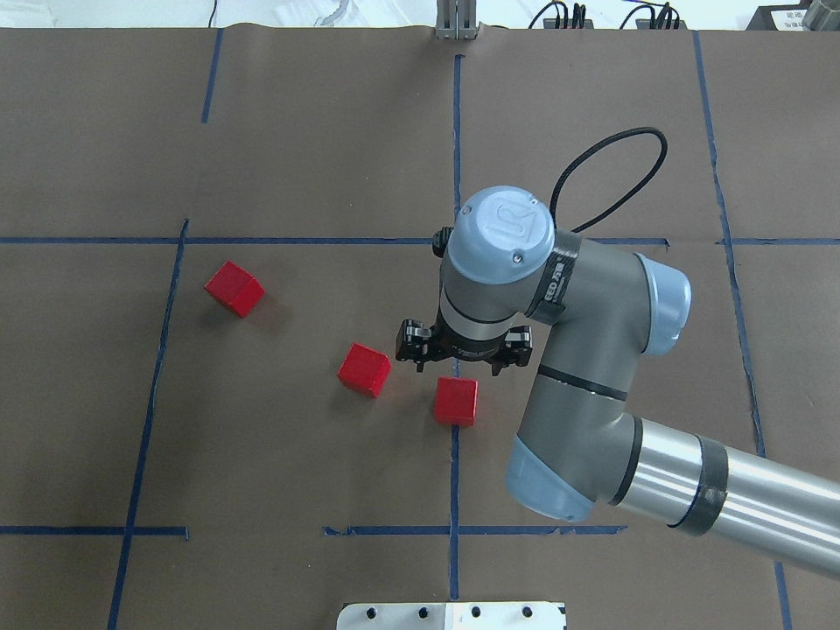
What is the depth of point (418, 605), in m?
0.712
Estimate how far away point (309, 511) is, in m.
0.763
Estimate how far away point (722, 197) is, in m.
0.929
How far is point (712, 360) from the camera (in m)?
0.838
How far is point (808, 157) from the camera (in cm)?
95.5
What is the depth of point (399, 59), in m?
1.019
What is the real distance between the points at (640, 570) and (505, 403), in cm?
25.9
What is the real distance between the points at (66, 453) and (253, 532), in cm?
26.9
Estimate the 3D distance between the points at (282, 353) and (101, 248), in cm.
32.6
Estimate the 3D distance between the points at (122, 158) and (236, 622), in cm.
69.2
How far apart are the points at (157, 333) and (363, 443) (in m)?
0.329
